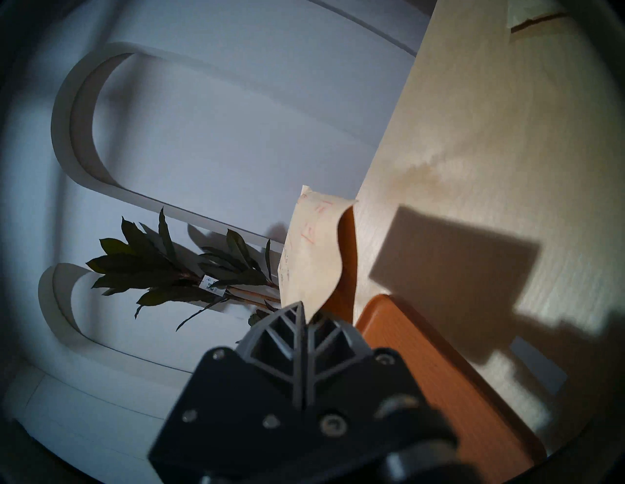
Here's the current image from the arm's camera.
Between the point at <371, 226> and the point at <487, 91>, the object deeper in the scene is the point at <371, 226>.
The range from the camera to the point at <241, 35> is 1011 mm.
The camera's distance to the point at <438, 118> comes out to 270 mm.
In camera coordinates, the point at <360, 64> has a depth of 1133 mm.
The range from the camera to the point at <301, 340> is 93 mm.
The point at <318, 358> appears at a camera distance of 82 mm.
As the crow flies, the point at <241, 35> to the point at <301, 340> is 1429 mm.
